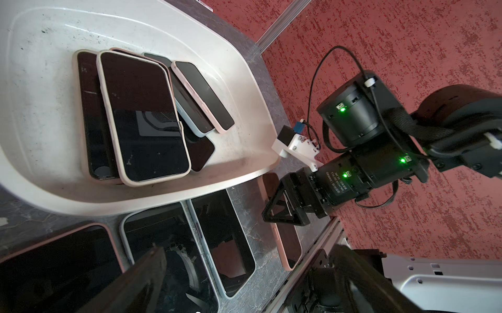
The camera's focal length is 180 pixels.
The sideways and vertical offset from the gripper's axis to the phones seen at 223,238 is 3.9 cm to the left and 13.7 cm down.
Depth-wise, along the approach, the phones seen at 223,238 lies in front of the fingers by 12.2 cm.
